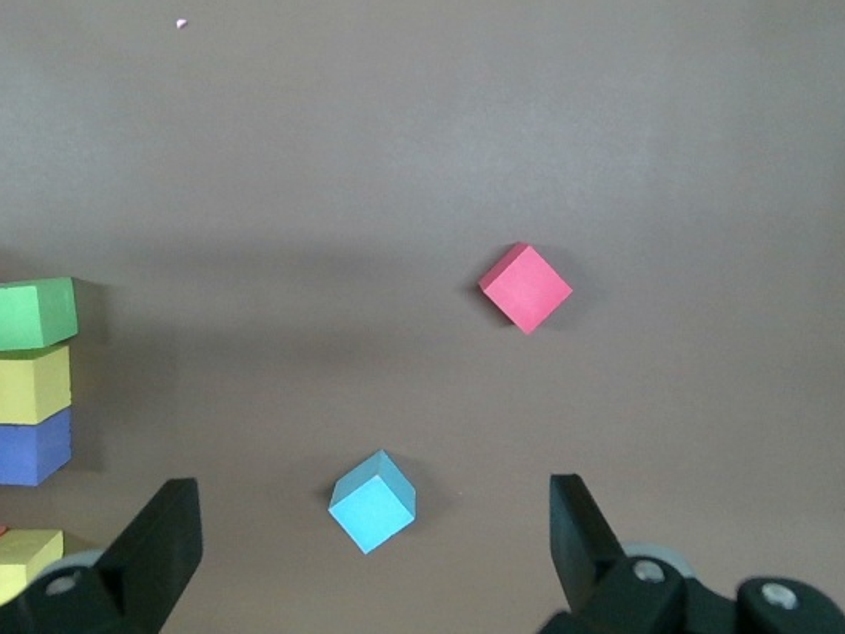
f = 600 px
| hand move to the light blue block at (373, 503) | Left by 1.0 inches, down by 8.3 inches, forward by 15.0 inches. |
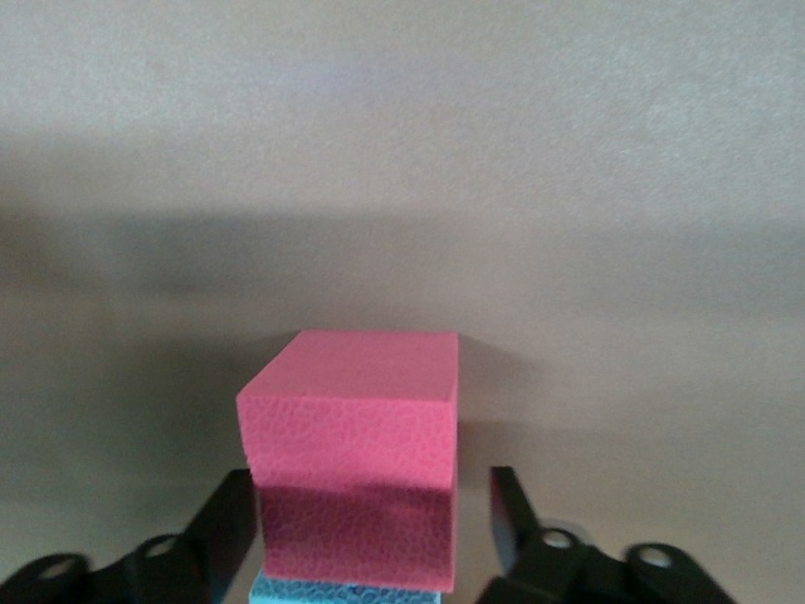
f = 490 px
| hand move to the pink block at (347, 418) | Left by 0.2 inches, up by 1.4 inches, back by 1.4 inches. |
